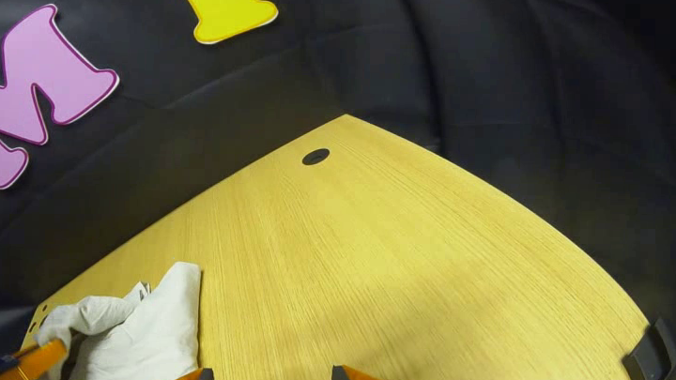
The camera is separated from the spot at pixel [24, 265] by 44 centimetres.
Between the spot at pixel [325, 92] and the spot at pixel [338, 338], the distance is 59 centimetres.
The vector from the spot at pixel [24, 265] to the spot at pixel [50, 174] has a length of 34 centimetres.
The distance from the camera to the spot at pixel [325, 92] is 67 centimetres.
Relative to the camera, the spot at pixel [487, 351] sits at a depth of 19 centimetres.
